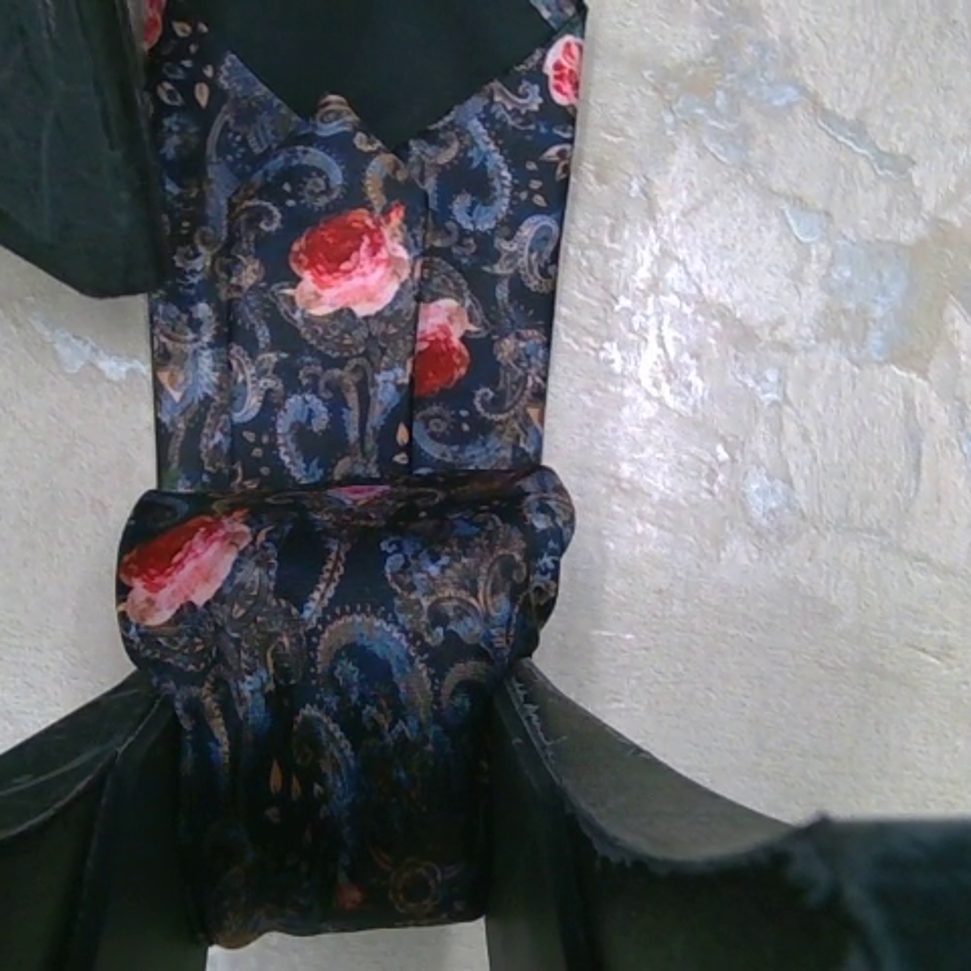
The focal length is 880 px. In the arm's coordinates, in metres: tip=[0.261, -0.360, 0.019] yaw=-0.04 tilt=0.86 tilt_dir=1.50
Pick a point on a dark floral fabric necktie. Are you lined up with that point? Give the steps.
Dark floral fabric necktie: at (346, 535)
Going straight down, the gripper lands at: (354, 632)
Offset right in the image ≈ -0.001 m
Offset up in the image ≈ 0.017 m
Image right, in the arm's axes = (cos(yaw), sin(yaw)) = (cos(-0.04), sin(-0.04)) = (0.999, -0.040)
Image up, in the arm's axes = (-sin(yaw), cos(yaw)) = (0.040, 0.999)
Move = offset right × image right + offset up × image up = -0.001 × (0.999, -0.040) + 0.017 × (0.040, 0.999) = (0.000, 0.017) m
Target = tip + move = (0.261, -0.360) + (0.000, 0.017) = (0.261, -0.343) m
Distance to move = √(0.000² + 0.017²) = 0.017 m
Lined up (within 0.02 m)? 0.017 < 0.02, so yes
